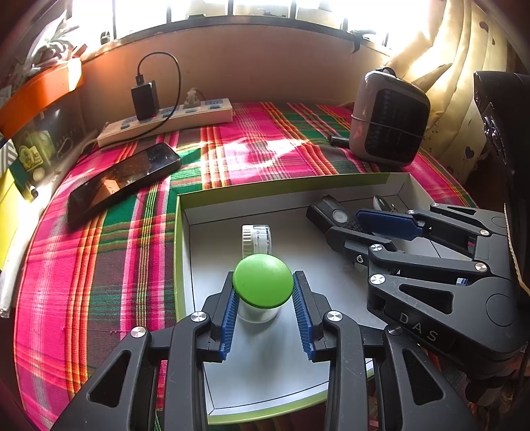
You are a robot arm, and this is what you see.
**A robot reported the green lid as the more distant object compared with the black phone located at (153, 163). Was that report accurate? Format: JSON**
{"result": "no"}

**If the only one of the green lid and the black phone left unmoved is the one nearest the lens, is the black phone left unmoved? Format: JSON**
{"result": "no"}

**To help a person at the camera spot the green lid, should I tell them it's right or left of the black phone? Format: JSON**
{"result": "right"}

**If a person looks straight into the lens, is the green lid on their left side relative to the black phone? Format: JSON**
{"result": "yes"}

